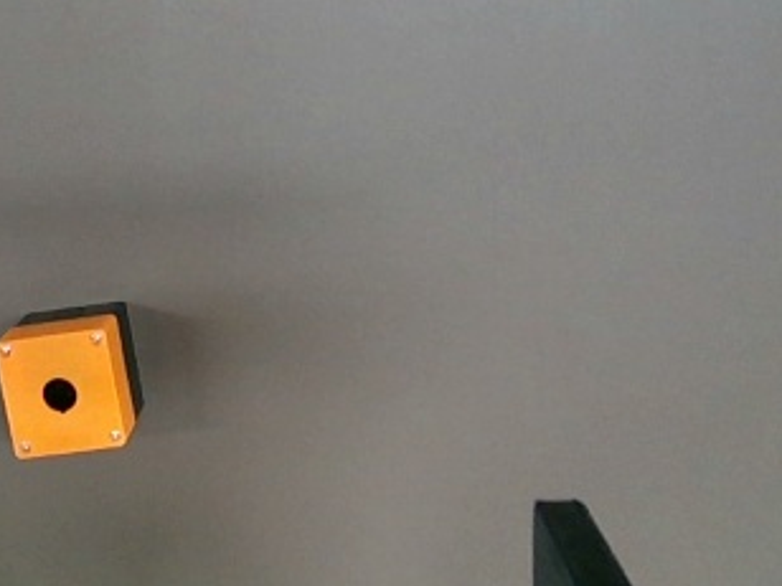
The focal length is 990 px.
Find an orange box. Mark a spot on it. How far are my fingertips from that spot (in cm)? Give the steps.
Where the fingertips would meet: at (246, 521), depth ≈ 16.4 cm
Orange box: at (69, 381), depth ≈ 62.2 cm
Forward = object depth - fingertip depth = 62.2 - 16.4 = 45.8 cm
Right of the fingertips ≈ -14.2 cm
Down from the fingertips ≈ 7.9 cm
Distance = sqrt(forward^2 + right^2 + down^2) = sqrt(45.8^2 + (-14.2)^2 + 7.9^2) = 48.6 cm
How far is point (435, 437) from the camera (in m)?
0.684
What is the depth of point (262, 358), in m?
0.678
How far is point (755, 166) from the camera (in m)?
0.649
